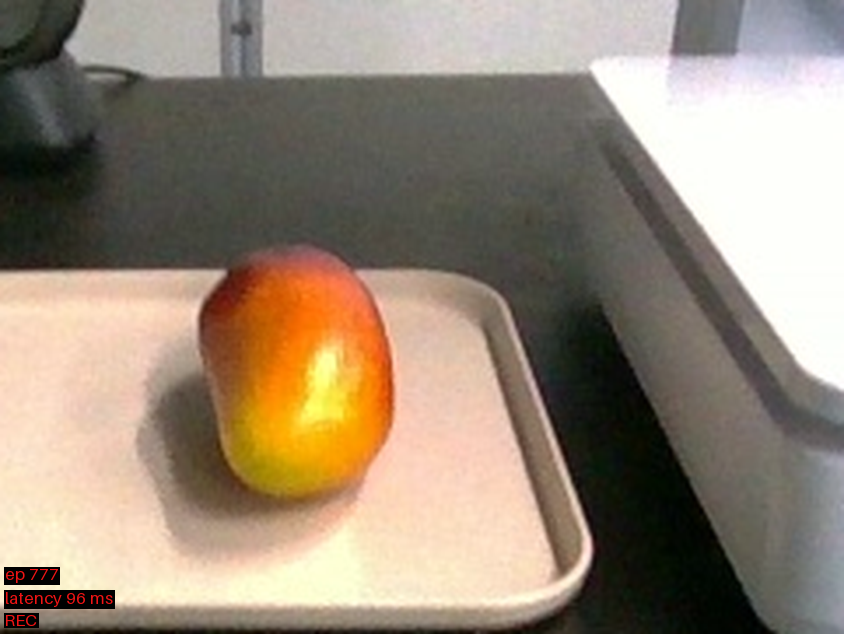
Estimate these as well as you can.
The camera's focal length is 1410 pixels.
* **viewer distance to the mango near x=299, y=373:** 42 centimeters.
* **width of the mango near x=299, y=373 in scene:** 6 centimeters.
